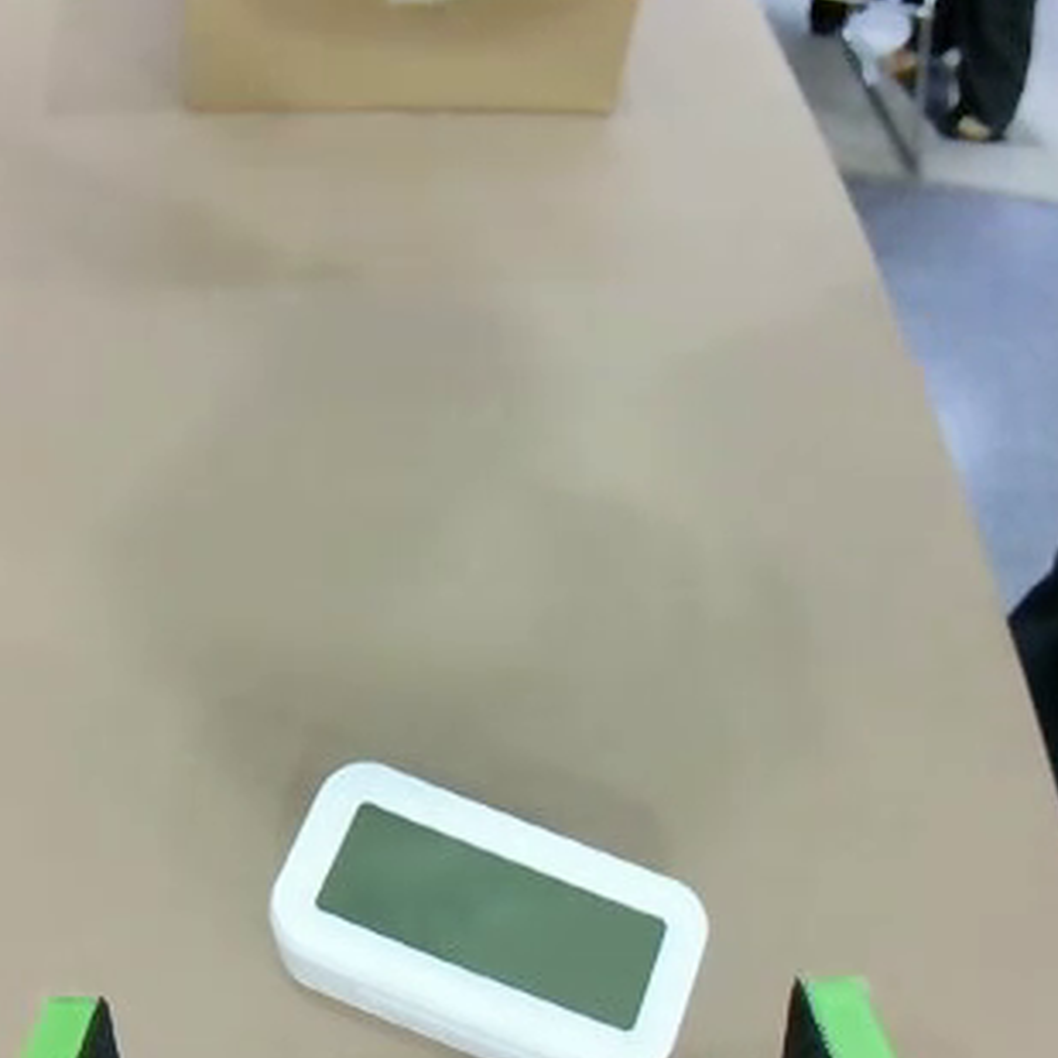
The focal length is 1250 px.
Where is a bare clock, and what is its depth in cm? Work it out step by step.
Pixel: (491, 929)
Opposite edges: (289, 856), (685, 1009)
Span in pixels = √((685 - 289)² + (1009 - 856)²) = 425 px
Physical span ≈ 13.6 cm
Depth = focal length × physical span / span in pixels = 1250 × 13.6 / 425 = 40.0 cm
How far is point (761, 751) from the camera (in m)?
0.480
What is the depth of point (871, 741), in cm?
48.6
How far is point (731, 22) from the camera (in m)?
0.735
